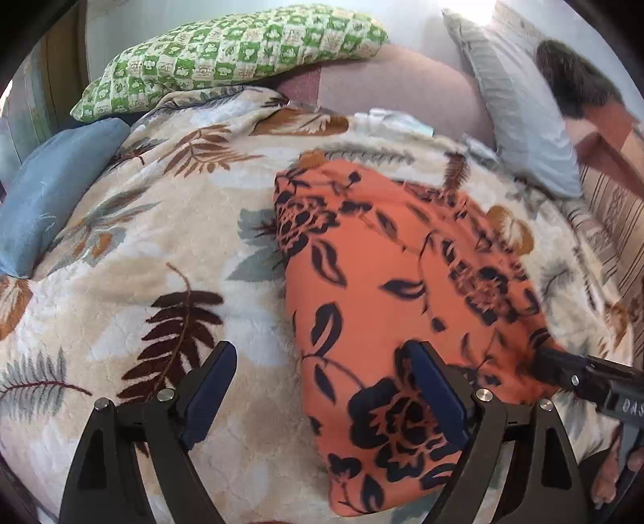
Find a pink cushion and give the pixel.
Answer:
[402,89]

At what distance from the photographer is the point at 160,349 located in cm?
14.4

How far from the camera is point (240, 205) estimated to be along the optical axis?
24.1 centimetres

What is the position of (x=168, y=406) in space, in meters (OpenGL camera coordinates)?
(-0.050, -0.042, -0.061)

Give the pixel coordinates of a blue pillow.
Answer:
(52,198)

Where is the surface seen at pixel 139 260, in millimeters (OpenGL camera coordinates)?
(-160, 15, -174)

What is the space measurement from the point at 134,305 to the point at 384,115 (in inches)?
21.09

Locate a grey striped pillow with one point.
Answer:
(519, 117)

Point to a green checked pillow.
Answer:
(226, 61)

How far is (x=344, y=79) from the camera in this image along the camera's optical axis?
39.3 centimetres

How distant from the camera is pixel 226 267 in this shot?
0.195m

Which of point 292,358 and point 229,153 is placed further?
point 229,153

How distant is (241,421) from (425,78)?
0.663m

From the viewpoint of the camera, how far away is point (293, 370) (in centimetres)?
15.6

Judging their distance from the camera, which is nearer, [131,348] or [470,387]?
[470,387]

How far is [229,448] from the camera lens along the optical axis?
0.118 meters

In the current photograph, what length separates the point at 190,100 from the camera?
0.344 m

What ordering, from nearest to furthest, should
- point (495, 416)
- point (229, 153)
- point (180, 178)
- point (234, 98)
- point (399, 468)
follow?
point (495, 416), point (399, 468), point (180, 178), point (229, 153), point (234, 98)

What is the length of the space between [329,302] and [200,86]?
19.45 inches

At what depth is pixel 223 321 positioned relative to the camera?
0.549ft

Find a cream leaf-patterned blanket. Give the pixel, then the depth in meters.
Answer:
[141,250], 0.181 meters

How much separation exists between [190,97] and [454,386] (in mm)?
563
